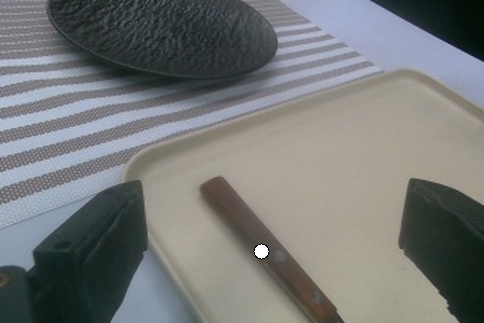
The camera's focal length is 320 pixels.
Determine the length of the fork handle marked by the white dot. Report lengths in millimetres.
98

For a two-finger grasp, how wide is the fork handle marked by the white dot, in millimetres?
14

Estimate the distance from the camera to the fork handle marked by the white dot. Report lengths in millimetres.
171

